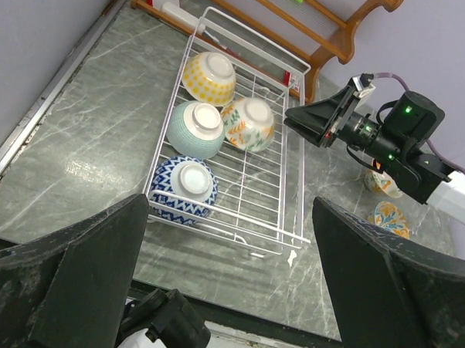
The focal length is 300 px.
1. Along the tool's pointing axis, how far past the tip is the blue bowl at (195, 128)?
0.288 meters.
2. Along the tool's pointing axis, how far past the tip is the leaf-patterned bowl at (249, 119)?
0.355 meters.
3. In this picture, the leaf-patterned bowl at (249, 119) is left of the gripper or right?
Right.
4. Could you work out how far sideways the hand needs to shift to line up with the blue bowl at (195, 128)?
Left by 0.064 meters.
